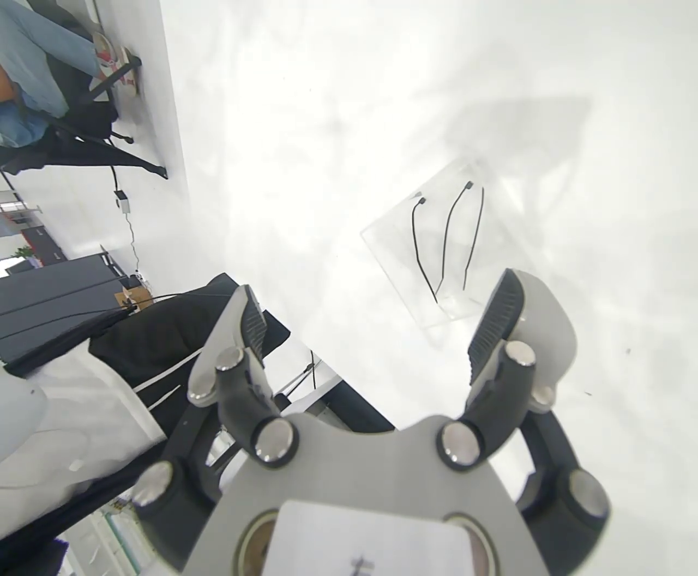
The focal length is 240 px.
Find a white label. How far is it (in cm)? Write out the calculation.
Location: (316, 539)
Edges: (272, 538), (468, 538)
Apparent size = 468 - 272 = 196 px
Real size ≈ 3.8 cm
Depth = focal length × real size / apparent size = 240 × 3.8 / 196 = 4.7 cm
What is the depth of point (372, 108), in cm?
18.4
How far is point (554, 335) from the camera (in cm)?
7.7
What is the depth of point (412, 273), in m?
0.219
